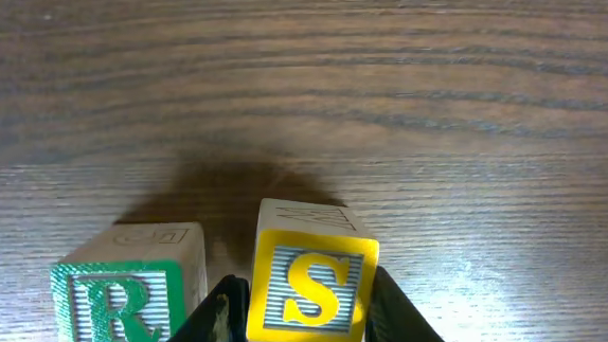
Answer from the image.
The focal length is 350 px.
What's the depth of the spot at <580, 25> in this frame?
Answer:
approximately 11.4 cm
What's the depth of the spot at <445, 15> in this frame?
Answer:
approximately 10.9 cm
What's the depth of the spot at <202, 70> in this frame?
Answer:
approximately 10.4 cm
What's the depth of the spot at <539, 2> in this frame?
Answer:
approximately 11.2 cm
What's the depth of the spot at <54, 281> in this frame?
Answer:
approximately 7.9 cm
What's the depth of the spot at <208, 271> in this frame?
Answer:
approximately 11.3 cm
